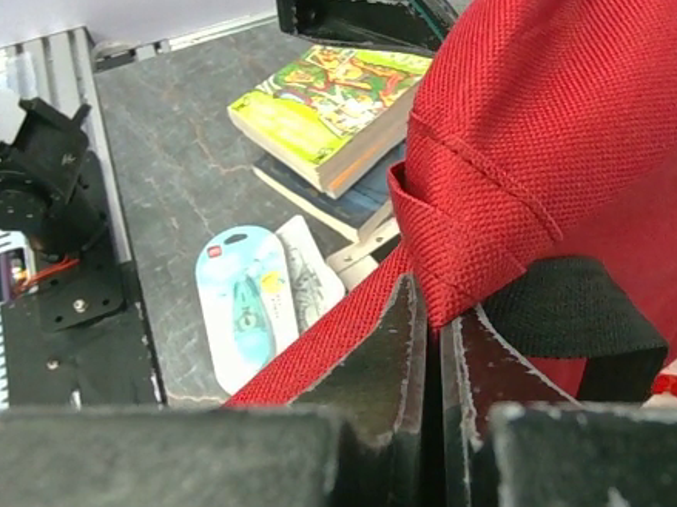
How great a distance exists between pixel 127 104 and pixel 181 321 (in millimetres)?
290

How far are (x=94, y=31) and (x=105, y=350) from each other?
0.452 m

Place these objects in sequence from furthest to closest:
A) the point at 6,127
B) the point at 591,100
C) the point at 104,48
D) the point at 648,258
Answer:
the point at 104,48, the point at 6,127, the point at 648,258, the point at 591,100

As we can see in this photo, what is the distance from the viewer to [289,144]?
613 mm

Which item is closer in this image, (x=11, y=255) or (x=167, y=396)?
(x=167, y=396)

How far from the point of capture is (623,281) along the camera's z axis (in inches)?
5.68

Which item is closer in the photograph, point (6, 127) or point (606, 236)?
point (606, 236)

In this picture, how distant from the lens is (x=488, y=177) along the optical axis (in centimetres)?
11.9

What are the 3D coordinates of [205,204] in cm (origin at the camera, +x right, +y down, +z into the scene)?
(-12.8, -5.0, 68.7)

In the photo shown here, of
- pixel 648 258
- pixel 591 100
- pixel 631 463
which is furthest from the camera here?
pixel 648 258

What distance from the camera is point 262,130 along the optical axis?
62.8 cm

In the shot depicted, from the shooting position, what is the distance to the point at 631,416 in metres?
0.033

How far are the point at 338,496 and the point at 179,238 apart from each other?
64.8cm

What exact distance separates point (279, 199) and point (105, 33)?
0.375 m

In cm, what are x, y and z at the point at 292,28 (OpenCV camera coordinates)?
(-2.0, -9.9, 29.4)

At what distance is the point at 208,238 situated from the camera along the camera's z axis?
2.178 feet

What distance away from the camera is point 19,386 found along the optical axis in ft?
1.984

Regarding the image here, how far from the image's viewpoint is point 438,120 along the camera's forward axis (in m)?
0.123

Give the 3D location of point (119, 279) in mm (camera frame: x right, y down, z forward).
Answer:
(-194, 22, 643)

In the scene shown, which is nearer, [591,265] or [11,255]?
[591,265]

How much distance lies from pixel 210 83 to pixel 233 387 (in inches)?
14.65

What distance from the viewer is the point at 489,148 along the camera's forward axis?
0.120 meters

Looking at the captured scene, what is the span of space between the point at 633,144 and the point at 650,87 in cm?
1.2
